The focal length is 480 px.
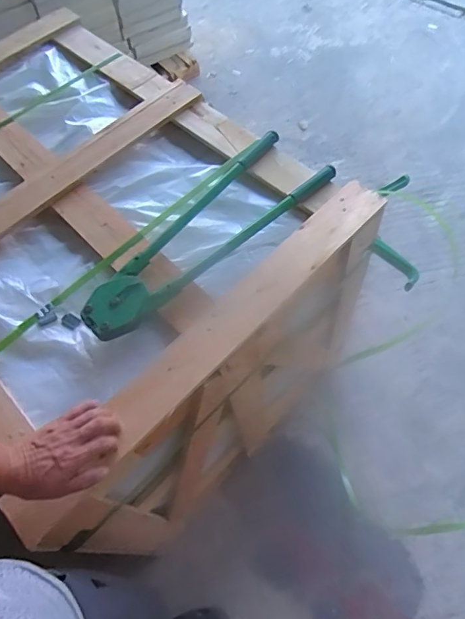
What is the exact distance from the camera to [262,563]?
1.303m

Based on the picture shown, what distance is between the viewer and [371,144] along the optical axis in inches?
79.76

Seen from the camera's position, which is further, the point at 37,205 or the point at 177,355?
the point at 37,205

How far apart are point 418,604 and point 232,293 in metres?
0.964

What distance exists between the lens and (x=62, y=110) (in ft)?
3.543

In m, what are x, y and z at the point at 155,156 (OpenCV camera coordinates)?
(-0.165, -0.332, 1.001)

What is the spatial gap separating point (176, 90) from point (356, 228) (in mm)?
531

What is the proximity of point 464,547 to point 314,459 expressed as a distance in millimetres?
424

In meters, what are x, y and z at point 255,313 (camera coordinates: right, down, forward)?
(0.036, 0.005, 0.751)

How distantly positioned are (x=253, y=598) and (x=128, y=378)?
33.46 inches

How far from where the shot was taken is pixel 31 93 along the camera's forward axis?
1147 millimetres

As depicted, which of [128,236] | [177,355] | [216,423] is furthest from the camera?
[216,423]

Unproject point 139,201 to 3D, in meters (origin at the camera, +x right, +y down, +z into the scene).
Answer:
(-0.186, -0.219, 0.938)

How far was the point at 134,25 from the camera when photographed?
205.5 cm

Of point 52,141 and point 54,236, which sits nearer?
point 54,236

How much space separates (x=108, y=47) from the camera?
3.910ft

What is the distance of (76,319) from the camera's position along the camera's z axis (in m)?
0.849

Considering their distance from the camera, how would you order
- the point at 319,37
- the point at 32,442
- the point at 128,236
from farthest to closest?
the point at 319,37 > the point at 128,236 > the point at 32,442

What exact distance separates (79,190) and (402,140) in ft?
5.274

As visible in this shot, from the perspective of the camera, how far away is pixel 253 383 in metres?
1.008

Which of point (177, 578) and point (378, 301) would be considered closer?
point (177, 578)

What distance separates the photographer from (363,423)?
1.503 meters

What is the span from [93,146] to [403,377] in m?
1.171
